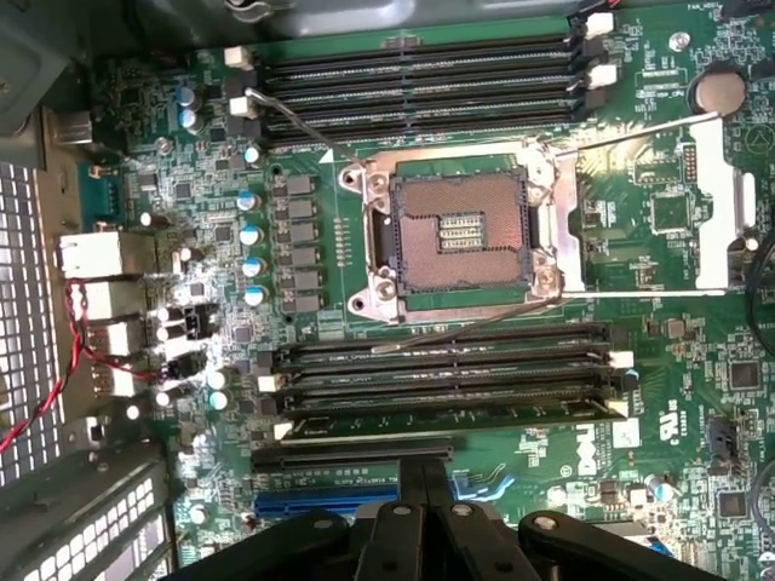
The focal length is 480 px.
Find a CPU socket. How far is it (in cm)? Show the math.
Pixel: (480, 229)
Edges: (365, 238), (566, 224)
Span in the image = √((566 - 365)² + (238 - 224)²) = 201 px
Physical span ≈ 8.6 cm
Depth = focal length · physical span / span in the image = 480 · 8.6 / 201 = 20.5 cm
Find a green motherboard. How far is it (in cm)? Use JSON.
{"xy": [704, 369], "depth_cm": 21.0}
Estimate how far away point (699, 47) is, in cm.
20.3
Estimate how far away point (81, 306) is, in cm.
19.1
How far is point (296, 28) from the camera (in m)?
0.21
